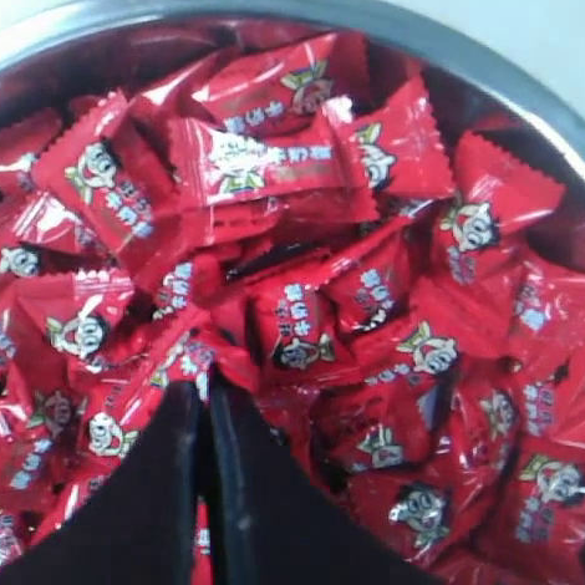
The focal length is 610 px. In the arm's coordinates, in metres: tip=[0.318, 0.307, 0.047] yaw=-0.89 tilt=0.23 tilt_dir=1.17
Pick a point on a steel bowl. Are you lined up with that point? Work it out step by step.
Steel bowl: pixel (103, 40)
Going straight down, the gripper lands at: (219, 366)
Offset right in the image: about -0.028 m
Offset up in the image: about 0.078 m
Image right, in the arm's axes = (cos(yaw), sin(yaw)) = (cos(-0.89), sin(-0.89)) = (0.629, -0.777)
Image up, in the arm's axes = (-sin(yaw), cos(yaw)) = (0.777, 0.629)
Move = offset right * image right + offset up * image up = -0.028 * (0.629, -0.777) + 0.078 * (0.777, 0.629) = (0.043, 0.071) m
Target = tip + move = (0.318, 0.307) + (0.043, 0.071) = (0.361, 0.378) m
Distance to move = sqrt(0.043^2 + 0.071^2) = 0.083 m
Lined up (within 0.02 m)? 0.083 >= 0.02, so no
